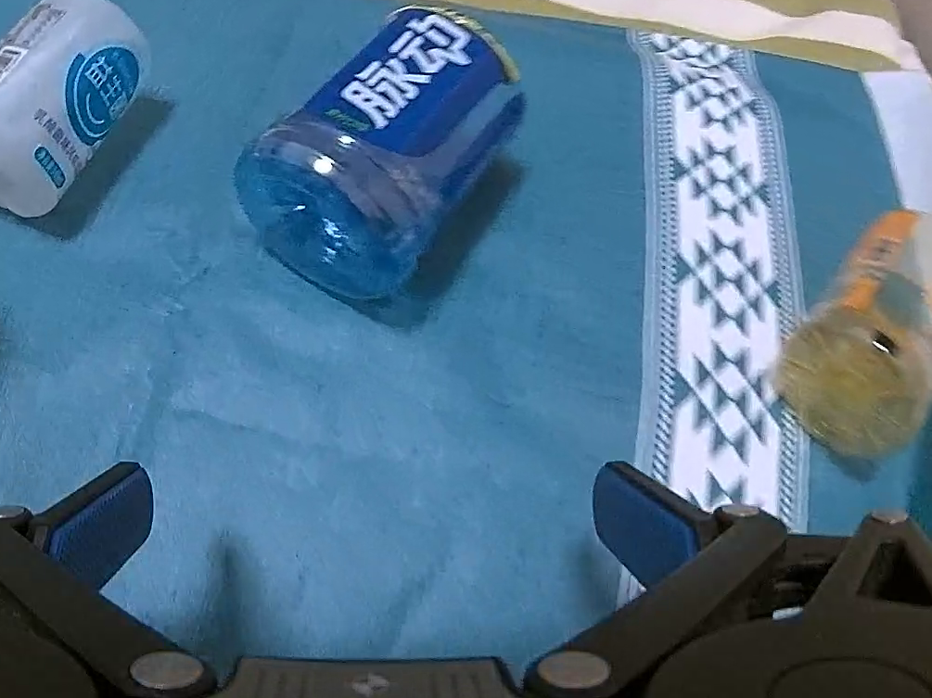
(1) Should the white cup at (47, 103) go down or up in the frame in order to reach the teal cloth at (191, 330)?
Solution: Down.
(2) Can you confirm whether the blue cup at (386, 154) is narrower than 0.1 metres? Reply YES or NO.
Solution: YES.
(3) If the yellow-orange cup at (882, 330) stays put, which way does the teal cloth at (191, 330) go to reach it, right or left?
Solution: Right.
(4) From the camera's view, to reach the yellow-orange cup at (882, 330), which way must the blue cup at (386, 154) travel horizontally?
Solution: Right.
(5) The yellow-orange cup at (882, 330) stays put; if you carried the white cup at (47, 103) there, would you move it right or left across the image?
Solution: Right.
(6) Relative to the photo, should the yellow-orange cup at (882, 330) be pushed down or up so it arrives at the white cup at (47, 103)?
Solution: Up.
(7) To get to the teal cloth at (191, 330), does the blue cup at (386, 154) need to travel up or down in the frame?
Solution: Down.
